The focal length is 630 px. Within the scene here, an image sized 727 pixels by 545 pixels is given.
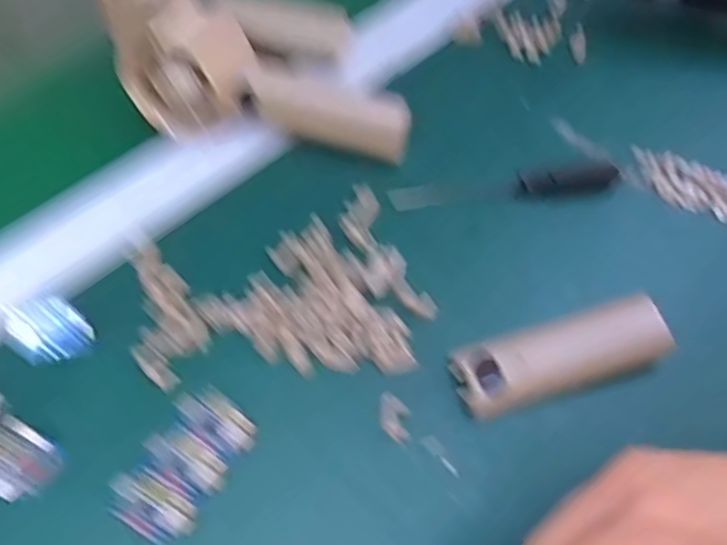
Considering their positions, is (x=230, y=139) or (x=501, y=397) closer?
(x=501, y=397)

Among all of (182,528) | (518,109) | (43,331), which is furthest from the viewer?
(518,109)

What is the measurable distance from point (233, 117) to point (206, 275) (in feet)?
0.332

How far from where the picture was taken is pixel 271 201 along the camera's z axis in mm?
409

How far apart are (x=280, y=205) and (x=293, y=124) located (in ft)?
0.183

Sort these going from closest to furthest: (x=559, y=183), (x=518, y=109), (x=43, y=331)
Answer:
1. (x=43, y=331)
2. (x=559, y=183)
3. (x=518, y=109)

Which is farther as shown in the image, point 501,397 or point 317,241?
point 317,241

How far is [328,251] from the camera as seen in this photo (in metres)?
0.344

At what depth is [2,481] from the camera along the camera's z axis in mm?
288

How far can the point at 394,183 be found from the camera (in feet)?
1.260

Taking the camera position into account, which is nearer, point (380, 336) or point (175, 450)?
point (175, 450)

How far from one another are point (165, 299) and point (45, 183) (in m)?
1.362

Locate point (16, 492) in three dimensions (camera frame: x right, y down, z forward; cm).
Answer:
(-15.7, 10.0, 29.0)

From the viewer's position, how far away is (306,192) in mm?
405

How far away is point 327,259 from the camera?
1.115 ft

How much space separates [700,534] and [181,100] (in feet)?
1.125

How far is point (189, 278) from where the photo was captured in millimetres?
406

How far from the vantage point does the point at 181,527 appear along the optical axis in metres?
0.278

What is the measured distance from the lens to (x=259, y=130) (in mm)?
380

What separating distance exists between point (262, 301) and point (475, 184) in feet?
0.473

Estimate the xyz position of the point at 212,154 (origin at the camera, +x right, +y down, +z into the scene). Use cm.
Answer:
(-9.0, -7.1, 38.6)

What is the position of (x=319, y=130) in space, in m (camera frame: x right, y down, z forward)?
(-0.025, -0.084, 0.375)

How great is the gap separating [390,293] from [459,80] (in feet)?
0.544
